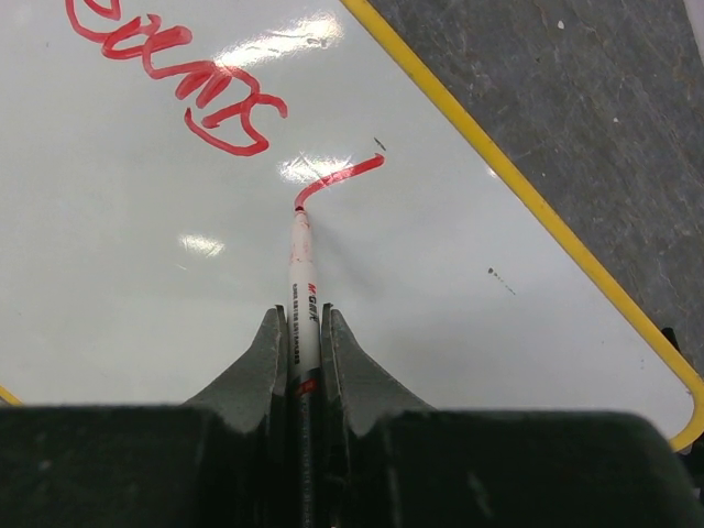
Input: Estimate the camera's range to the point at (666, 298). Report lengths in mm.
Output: The point at (666, 298) sits 457 mm from the camera.
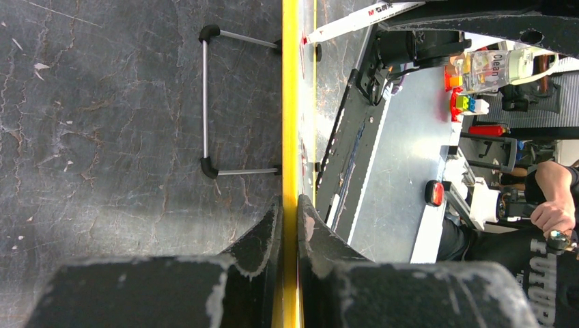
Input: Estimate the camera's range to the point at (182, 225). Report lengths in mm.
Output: The point at (182, 225) sits 298 mm from the camera.
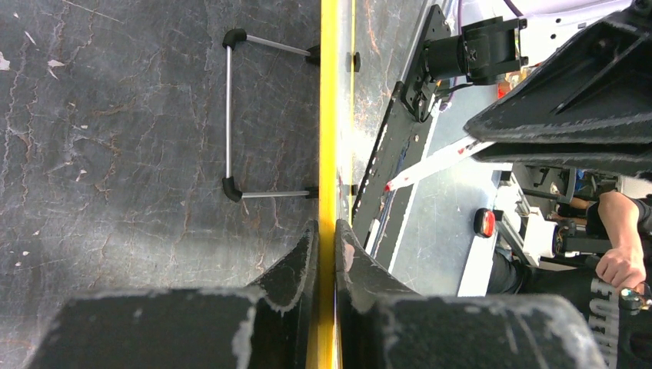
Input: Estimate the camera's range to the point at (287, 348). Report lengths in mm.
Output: The point at (287, 348) sits 56 mm from the camera.
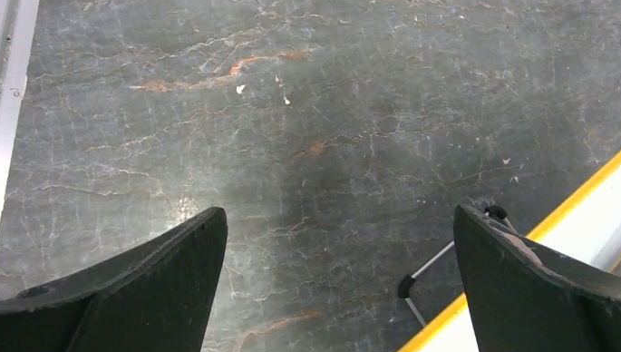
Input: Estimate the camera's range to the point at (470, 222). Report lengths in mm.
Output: The point at (470, 222) sits 128 mm from the camera.
